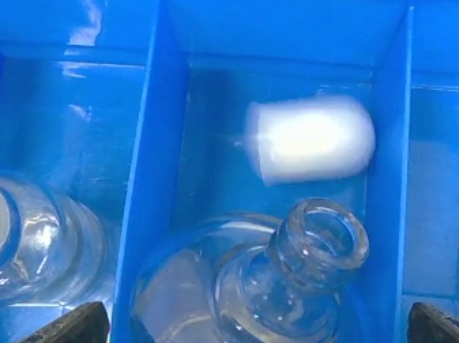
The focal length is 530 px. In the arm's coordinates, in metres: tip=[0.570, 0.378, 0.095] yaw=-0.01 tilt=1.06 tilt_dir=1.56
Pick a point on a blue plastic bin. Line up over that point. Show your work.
Blue plastic bin: pixel (94, 51)
Spot straight below the gripper: (256, 317)
Gap right in the picture ≈ -0.066 m
Gap up in the picture ≈ 0.112 m
Picture right, in the arm's axes = (cos(yaw), sin(yaw)) = (cos(-0.01), sin(-0.01)) = (1.000, -0.010)
Picture up, in the arm's axes = (-sin(yaw), cos(yaw)) = (0.010, 1.000)
Move = gap right × picture right + gap up × picture up = -0.066 × (1.000, -0.010) + 0.112 × (0.010, 1.000) = (-0.065, 0.113) m
Goal = tip + move = (0.570, 0.378) + (-0.065, 0.113) = (0.505, 0.491) m
Length of the move = √((-0.065)² + 0.113²) = 0.130 m
Lined up before moving (within 0.02 m)? 0.130 ≥ 0.02, so no
